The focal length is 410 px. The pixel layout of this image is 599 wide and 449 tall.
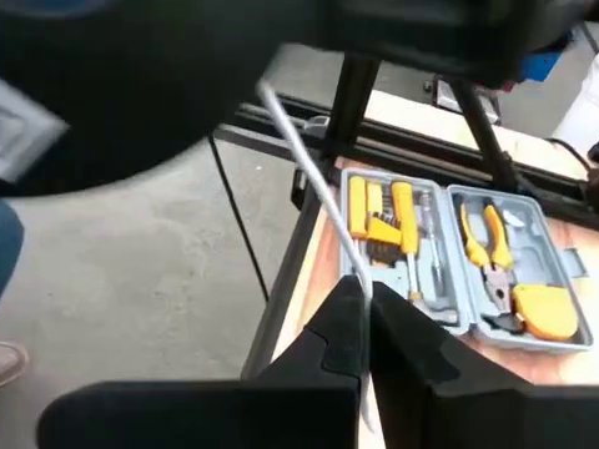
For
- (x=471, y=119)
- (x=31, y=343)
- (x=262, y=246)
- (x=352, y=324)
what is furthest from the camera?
(x=262, y=246)

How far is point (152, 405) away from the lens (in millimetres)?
35

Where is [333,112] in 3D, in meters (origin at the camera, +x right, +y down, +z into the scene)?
(0.041, -0.132, 0.475)

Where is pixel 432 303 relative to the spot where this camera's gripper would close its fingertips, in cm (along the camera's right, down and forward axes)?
(10.7, 5.5, 26.3)

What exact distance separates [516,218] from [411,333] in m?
0.465

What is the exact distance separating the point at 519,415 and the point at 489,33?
0.076 m

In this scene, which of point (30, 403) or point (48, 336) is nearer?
point (30, 403)

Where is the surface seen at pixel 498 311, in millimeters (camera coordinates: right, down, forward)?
(190, 83, 371)

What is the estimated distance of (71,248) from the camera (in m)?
1.237

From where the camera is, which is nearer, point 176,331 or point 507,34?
point 507,34

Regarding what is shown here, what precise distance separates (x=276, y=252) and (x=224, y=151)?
1.676ft

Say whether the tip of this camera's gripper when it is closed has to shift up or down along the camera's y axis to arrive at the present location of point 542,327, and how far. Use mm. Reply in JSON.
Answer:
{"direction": "down", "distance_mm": 77}

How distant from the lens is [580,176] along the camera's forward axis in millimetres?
541

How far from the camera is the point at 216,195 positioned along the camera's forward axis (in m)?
1.442

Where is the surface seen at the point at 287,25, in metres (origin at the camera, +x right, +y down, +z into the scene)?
(-0.002, -0.037, 0.075)

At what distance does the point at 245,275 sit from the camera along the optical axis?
49.30 inches

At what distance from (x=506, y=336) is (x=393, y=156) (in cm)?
25.0

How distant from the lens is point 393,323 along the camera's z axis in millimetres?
77

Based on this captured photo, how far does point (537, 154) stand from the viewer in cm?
57.6

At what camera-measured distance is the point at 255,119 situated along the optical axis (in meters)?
0.519

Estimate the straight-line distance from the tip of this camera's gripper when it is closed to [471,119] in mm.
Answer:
394

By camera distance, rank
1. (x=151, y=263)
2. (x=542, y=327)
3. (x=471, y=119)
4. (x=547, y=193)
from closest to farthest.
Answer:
(x=542, y=327)
(x=471, y=119)
(x=547, y=193)
(x=151, y=263)

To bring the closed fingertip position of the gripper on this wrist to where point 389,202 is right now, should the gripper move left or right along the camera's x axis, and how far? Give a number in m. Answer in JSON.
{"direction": "right", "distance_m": 0.086}

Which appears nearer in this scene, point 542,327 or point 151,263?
point 542,327

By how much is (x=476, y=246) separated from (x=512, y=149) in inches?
9.68

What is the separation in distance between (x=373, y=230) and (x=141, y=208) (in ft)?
3.691

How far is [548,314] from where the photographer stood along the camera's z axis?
0.368 metres
